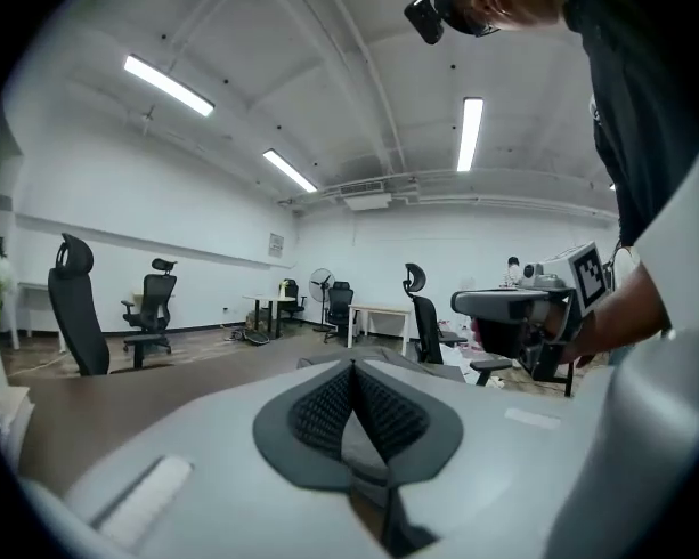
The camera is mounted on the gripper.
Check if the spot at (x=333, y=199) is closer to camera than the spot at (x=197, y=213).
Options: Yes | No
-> No
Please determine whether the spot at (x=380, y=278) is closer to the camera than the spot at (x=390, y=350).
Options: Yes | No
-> No
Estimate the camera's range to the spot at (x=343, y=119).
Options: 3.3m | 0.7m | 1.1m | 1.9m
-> 1.9m
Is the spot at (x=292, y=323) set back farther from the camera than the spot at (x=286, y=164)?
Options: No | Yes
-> Yes
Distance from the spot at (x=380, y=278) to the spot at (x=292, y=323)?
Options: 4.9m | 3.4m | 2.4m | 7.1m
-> 2.4m
